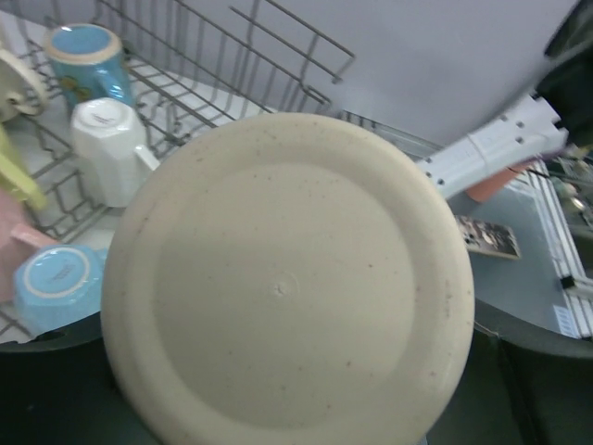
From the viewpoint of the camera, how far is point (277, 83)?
0.706 m

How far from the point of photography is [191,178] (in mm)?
70

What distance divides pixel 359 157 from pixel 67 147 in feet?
1.790

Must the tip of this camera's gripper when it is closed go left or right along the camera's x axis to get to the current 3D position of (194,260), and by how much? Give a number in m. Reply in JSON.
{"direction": "left", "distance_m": 0.021}

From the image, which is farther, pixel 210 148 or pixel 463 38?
pixel 463 38

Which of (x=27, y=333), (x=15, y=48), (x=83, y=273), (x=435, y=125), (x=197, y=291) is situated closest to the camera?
(x=197, y=291)

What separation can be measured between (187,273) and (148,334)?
0.041ft

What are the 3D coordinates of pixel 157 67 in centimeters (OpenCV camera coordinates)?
(-26.4, -28.7, 66.2)

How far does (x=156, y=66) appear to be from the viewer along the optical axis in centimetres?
65.8

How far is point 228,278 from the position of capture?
67 millimetres

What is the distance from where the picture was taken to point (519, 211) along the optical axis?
2.643 ft

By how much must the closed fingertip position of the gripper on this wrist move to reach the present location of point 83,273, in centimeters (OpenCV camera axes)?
(-18.0, 2.2, 14.6)

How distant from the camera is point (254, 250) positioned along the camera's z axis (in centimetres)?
6.8

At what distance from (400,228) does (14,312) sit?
1.530 feet

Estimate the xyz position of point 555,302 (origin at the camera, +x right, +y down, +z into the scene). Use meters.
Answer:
(0.495, 0.155, 0.697)

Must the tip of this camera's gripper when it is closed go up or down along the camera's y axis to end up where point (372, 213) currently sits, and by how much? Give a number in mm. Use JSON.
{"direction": "up", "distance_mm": 21}

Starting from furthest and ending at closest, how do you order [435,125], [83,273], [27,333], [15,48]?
[435,125]
[15,48]
[27,333]
[83,273]

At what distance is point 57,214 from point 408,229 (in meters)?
0.508

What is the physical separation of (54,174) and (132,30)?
12.51 inches

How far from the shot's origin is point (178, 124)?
0.588 m

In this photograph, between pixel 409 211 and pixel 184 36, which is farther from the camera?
pixel 184 36

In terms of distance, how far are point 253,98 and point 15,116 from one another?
1.256 ft

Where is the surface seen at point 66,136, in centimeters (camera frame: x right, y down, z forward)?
(-32.6, -12.0, 49.7)

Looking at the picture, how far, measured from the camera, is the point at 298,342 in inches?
2.52

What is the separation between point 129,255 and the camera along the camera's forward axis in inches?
2.65

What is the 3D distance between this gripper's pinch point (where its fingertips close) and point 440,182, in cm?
37.1

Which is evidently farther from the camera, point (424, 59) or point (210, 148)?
point (424, 59)
